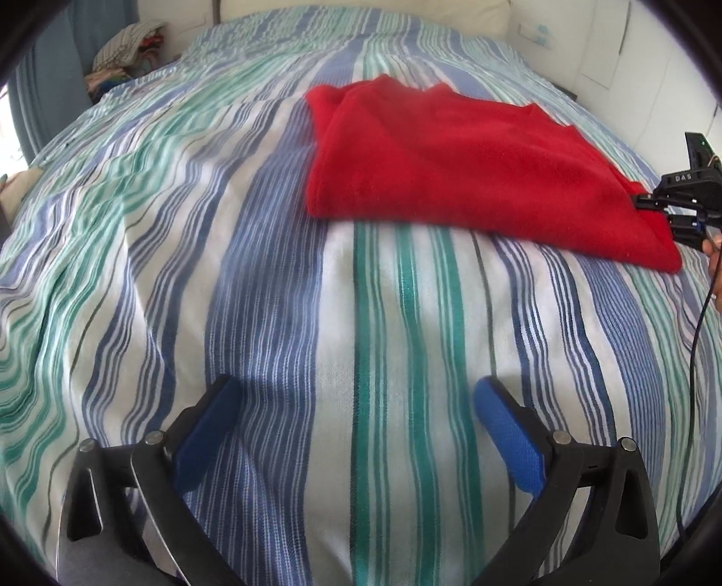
Let me check the distance from the spot at column 149, row 425 to the spot at column 307, row 158. In m, please. Just the number.
Answer: 0.181
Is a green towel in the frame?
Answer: No
From the camera's point of view, is the striped bedspread located at column 270, row 316 more than 0.2m away?
Answer: No
Quick one: depth of the spot at column 395, row 496 (m)? Just the number.
Answer: 0.075
Depth check: is the spot at column 235, row 450 in front of the red knit garment located at column 451, row 162 from the camera's point of view?
Answer: Yes
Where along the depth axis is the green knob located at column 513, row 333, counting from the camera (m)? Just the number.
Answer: Not in the image
